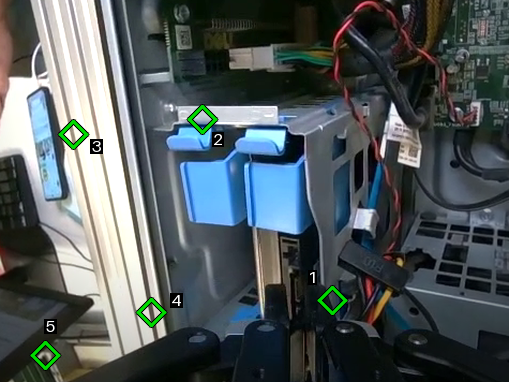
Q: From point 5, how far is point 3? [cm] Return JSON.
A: {"answer_cm": 47.0}
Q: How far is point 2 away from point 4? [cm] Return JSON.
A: {"answer_cm": 9.3}
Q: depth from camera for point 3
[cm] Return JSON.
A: {"answer_cm": 46.4}
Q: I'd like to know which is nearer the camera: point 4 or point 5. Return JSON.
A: {"answer": "point 4"}
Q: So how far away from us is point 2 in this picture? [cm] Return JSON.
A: {"answer_cm": 16.2}
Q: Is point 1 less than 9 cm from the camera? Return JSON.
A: {"answer": false}
